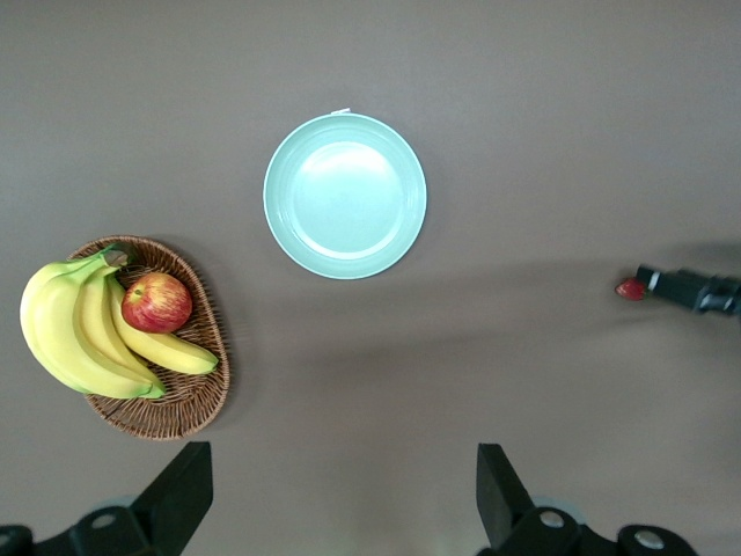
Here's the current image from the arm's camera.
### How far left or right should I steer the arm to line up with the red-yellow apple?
Left 24.6 cm.

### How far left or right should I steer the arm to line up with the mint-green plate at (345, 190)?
Left 2.6 cm.

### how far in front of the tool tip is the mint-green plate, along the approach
41.0 cm.

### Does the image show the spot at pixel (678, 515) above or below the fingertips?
Below.

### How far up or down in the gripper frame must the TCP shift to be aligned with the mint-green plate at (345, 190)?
Up 14.2 cm.

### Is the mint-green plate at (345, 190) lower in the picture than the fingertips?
No.

